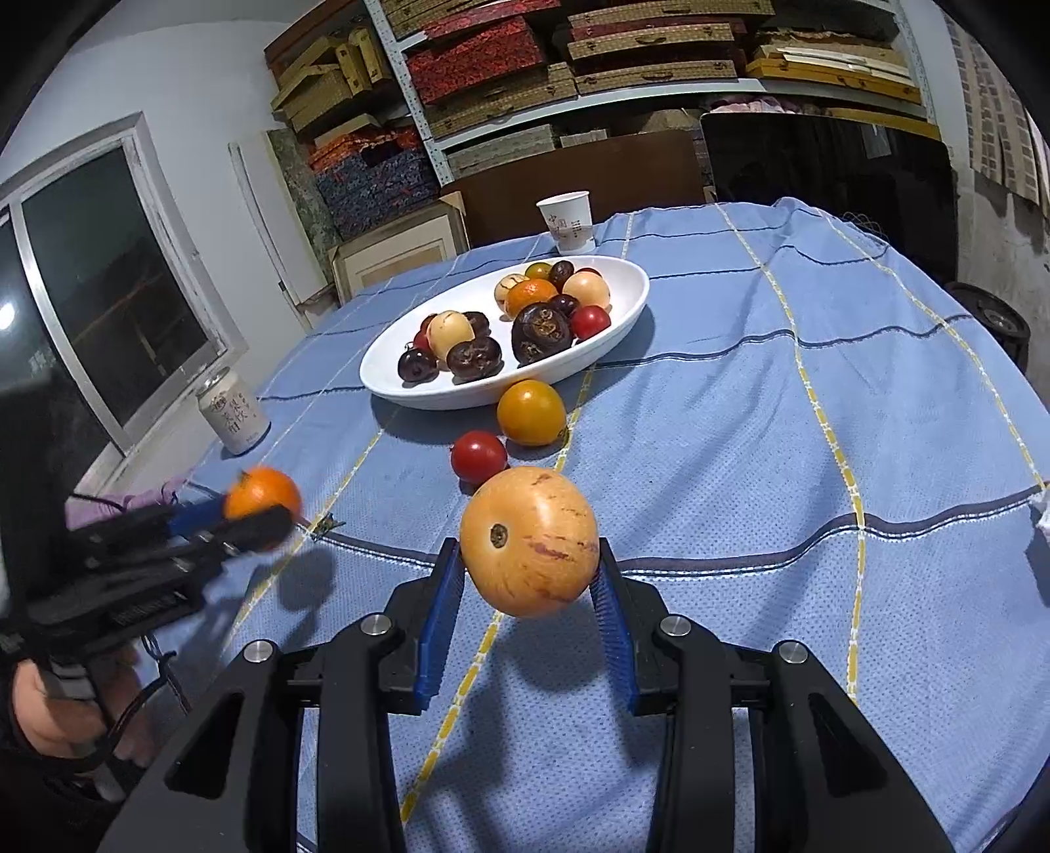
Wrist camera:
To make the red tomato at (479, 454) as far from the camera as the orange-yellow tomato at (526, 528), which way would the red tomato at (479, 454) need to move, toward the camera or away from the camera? Toward the camera.
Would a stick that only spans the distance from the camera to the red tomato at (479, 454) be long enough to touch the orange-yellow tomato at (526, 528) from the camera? Yes.
